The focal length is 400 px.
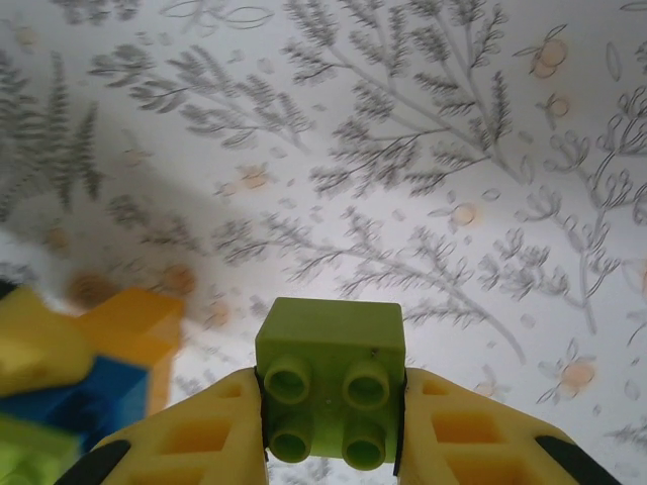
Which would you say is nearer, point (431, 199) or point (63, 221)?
point (431, 199)

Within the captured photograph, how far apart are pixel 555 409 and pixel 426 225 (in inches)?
4.39

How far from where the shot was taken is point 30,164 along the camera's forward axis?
0.672ft

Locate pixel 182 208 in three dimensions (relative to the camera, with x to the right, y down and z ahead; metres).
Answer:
(-0.072, -0.017, 0.196)

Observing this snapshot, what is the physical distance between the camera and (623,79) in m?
0.15

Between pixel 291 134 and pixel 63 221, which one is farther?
pixel 63 221

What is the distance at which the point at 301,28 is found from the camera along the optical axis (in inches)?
6.42

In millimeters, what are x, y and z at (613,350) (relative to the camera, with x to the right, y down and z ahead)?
(130, 49, 176)

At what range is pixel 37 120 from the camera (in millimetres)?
197

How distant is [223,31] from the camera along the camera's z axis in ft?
0.55

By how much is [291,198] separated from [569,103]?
0.396 ft

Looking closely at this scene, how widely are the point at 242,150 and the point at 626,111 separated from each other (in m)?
0.16

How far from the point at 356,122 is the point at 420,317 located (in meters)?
0.10

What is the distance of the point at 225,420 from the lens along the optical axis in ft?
0.23

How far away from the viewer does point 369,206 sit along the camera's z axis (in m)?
0.18

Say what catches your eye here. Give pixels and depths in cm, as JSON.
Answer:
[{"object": "blue brick", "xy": [87, 404], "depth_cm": 13.3}, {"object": "small square green brick", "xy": [332, 353], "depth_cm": 8.1}, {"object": "orange brick", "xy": [131, 323], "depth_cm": 17.8}]

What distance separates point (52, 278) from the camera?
0.732 feet

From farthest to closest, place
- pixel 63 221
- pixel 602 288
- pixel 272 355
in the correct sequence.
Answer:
pixel 63 221 > pixel 602 288 > pixel 272 355
